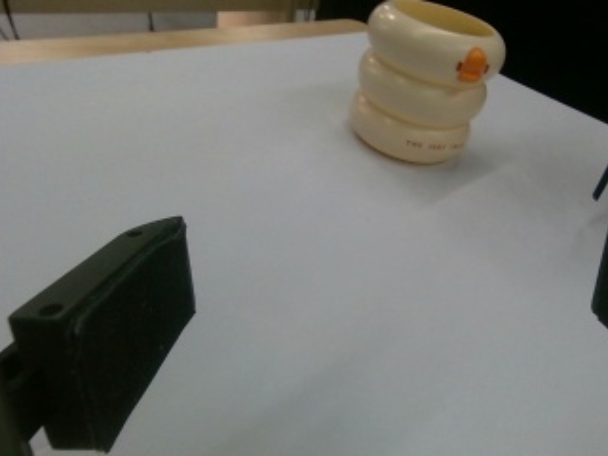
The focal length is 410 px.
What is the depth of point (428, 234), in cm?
27.0
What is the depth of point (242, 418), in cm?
16.1
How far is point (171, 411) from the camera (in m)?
0.157
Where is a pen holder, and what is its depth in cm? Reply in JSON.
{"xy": [434, 54], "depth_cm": 27.2}
